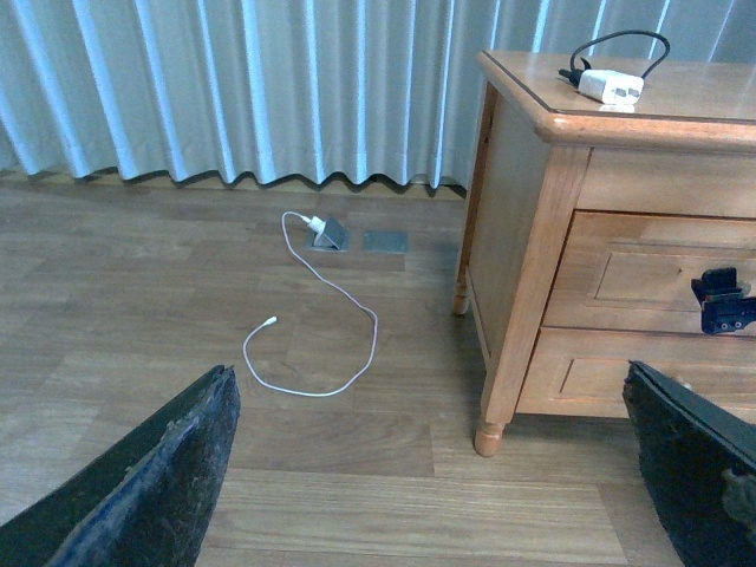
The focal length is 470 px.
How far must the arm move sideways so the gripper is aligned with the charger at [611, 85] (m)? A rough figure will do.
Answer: right: 0.21
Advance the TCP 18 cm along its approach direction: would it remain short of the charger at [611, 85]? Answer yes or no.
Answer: Yes.
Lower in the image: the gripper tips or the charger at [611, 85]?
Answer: The gripper tips.
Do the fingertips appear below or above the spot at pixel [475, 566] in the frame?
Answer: Above.
